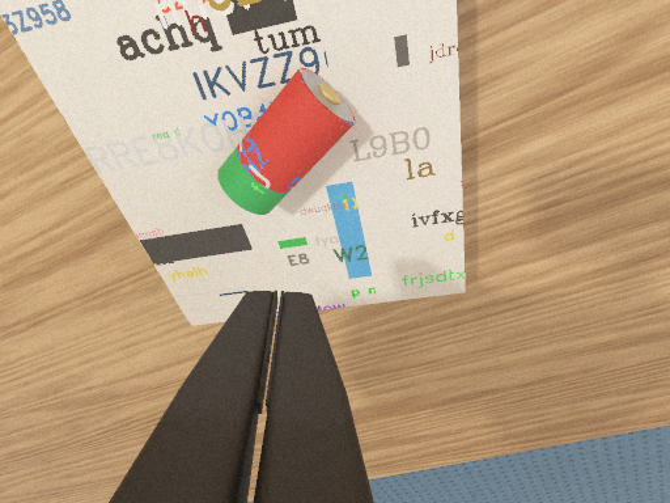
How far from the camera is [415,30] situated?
14.2cm

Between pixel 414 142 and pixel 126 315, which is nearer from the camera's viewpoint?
pixel 414 142

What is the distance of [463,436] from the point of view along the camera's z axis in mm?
365

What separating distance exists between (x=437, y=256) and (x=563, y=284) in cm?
10.5

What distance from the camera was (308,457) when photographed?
63 mm

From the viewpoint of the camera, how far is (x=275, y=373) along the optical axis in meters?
0.08

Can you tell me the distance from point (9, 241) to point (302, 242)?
0.18 m

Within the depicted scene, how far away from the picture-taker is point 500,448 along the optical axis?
0.38 m

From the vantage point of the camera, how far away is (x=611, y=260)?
0.789 ft

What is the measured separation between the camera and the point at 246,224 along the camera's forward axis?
194 millimetres

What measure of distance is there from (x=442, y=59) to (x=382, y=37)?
23 mm

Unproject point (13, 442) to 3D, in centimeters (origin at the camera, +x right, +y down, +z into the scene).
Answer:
(-30.8, 18.3, 40.2)

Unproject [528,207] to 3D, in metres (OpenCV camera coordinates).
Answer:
(0.102, -0.023, 0.222)

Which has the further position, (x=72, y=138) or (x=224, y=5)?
(x=72, y=138)

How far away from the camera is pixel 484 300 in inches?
10.40

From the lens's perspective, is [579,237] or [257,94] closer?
[257,94]

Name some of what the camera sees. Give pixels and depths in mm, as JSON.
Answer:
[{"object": "battery", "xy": [285, 143], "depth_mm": 141}, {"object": "book", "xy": [208, 89], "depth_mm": 157}]

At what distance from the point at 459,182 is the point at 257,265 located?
0.10m
